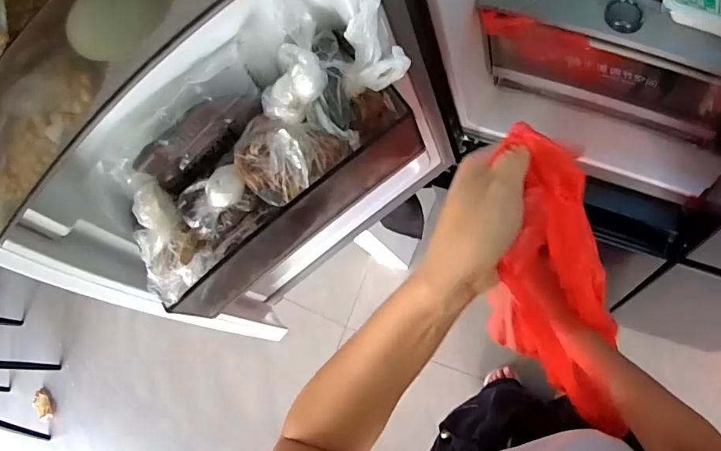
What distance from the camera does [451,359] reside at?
1.33 m

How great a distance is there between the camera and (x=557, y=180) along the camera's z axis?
30.0 cm

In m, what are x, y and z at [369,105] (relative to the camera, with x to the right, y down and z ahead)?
(0.005, -0.101, 0.405)

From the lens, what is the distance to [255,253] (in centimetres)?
39.6

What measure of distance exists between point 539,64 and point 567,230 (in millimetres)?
334

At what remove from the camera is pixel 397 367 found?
0.33 metres

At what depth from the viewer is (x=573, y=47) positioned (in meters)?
0.51

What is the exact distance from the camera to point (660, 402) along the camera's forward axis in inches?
15.19

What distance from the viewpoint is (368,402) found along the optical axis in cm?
34.3

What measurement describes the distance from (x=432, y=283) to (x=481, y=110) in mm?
457

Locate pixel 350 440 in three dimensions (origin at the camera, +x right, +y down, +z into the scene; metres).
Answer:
(-0.017, 0.170, 0.360)

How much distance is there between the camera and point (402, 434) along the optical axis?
1415 mm

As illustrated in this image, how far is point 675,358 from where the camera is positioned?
47.59 inches

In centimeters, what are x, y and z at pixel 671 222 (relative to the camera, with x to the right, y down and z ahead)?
(47.2, 0.0, 62.6)
